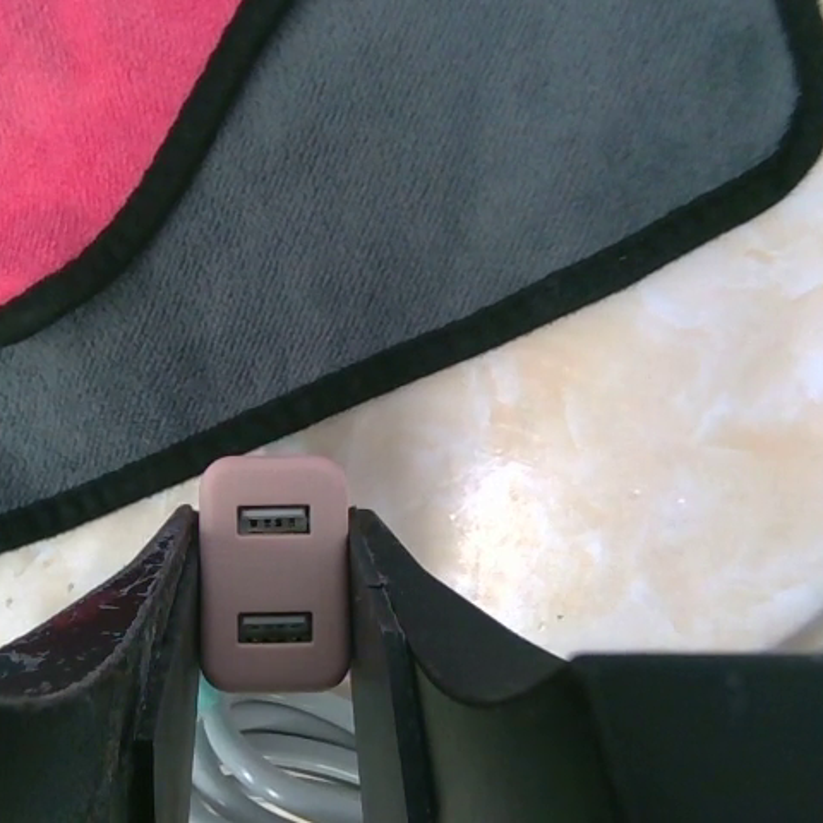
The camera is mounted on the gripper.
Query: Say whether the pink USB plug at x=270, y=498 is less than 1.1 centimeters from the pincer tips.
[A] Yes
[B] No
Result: B
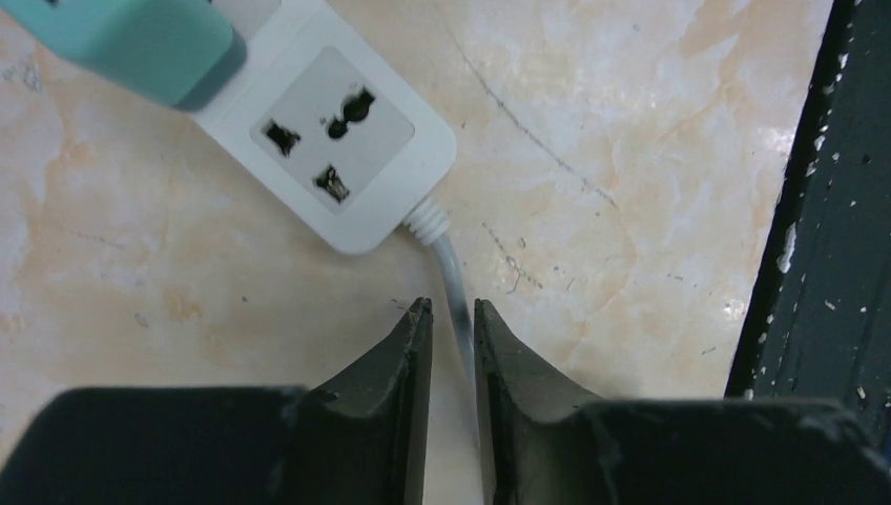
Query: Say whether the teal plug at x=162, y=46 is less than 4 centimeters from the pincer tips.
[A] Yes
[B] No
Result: B
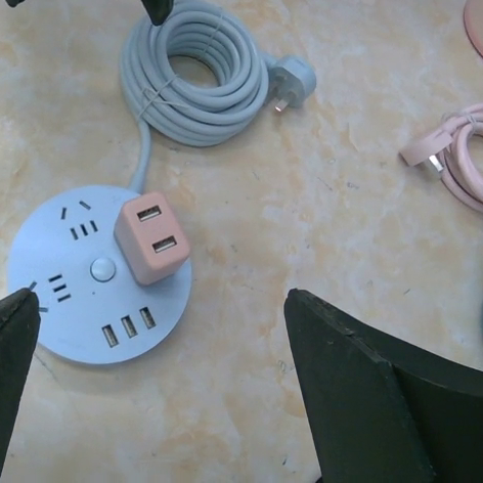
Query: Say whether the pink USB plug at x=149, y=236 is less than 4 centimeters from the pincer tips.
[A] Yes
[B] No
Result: B
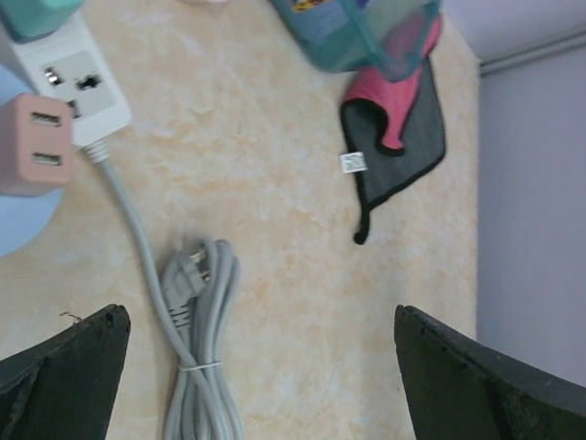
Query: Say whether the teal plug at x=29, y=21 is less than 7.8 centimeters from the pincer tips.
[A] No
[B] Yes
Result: A
